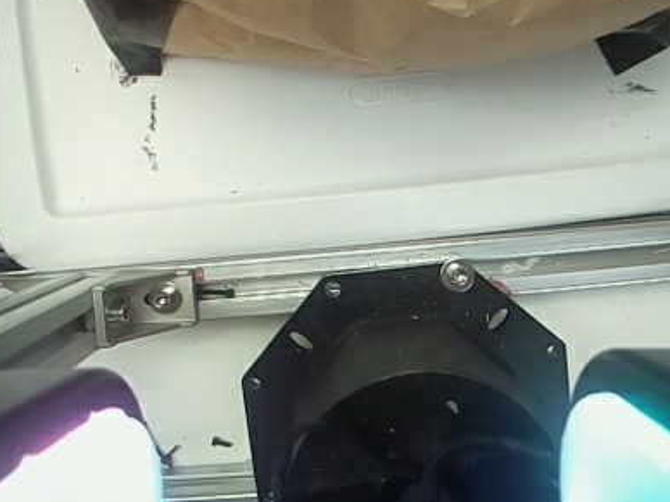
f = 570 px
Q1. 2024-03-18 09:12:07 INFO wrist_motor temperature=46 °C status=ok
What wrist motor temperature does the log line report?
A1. The log line reports a wrist motor temperature of 46 °C.

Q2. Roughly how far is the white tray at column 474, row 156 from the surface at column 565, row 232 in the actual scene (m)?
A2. 0.060 meters.

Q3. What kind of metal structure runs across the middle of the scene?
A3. A silver metal frame

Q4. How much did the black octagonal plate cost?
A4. Can't tell from the photo

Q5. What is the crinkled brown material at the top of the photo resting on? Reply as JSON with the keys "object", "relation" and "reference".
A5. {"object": "crinkled brown material", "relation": "on", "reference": "white plastic surface"}

